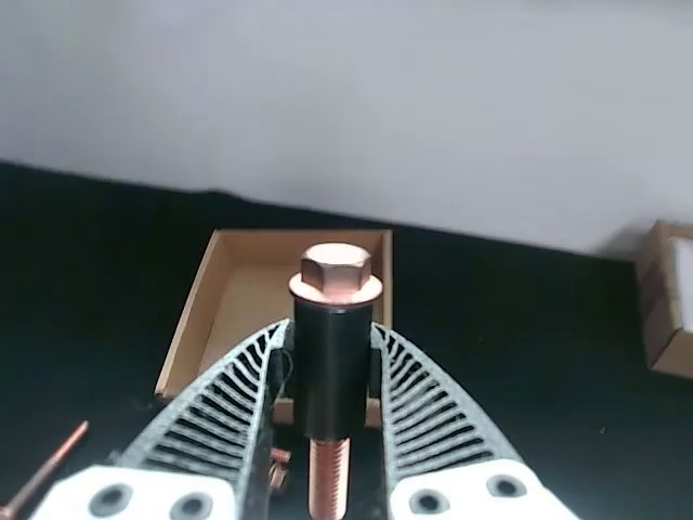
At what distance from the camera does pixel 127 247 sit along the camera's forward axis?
514 mm

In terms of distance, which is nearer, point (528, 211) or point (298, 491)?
point (298, 491)

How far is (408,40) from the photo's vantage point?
372 mm

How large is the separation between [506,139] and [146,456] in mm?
380

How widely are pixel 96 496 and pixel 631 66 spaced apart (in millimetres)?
384

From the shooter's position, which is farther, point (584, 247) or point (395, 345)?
point (584, 247)

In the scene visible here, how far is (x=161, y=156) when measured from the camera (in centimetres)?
54.8

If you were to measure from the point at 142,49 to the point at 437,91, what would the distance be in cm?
27.5

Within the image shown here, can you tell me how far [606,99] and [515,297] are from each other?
0.168 m

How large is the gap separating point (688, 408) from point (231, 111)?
0.444m

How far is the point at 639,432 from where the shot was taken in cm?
33.1

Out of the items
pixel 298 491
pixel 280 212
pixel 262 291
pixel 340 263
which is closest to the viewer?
pixel 340 263

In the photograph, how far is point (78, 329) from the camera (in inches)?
17.40

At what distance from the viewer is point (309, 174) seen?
496 millimetres

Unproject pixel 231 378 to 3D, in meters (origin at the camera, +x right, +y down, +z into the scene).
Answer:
(-0.024, 0.026, 0.106)

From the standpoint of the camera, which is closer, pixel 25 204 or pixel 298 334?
pixel 298 334

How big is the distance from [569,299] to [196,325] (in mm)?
306

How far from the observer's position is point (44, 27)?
0.476m

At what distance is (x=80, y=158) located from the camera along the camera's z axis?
0.596 meters

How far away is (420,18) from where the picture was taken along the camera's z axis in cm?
35.8

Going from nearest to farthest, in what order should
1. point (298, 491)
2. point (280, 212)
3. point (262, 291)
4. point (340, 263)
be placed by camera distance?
point (340, 263) → point (298, 491) → point (262, 291) → point (280, 212)

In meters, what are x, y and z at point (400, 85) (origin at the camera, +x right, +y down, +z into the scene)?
(0.047, -0.138, 0.399)

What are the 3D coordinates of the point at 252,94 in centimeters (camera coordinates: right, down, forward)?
(-8.1, -14.8, 45.3)
